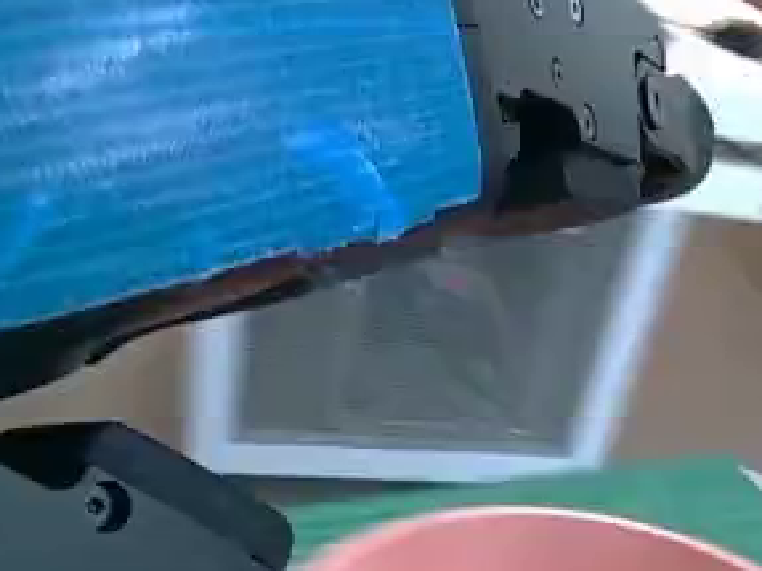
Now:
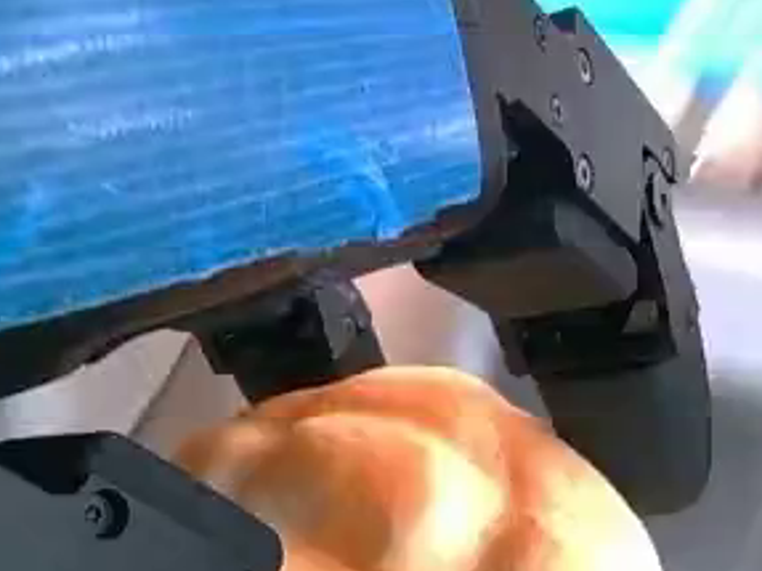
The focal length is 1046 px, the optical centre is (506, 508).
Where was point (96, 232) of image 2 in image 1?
on the gripper
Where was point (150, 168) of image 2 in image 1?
on the gripper
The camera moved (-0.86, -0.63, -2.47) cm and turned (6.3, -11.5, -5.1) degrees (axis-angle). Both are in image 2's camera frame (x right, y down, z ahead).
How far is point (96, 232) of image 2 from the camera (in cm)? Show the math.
In image 1: it moves with the camera, so can't triangulate
Estimated depth ~ 5.9 cm
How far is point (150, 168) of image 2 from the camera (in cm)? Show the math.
In image 1: it moves with the camera, so can't triangulate
Estimated depth ~ 6.1 cm
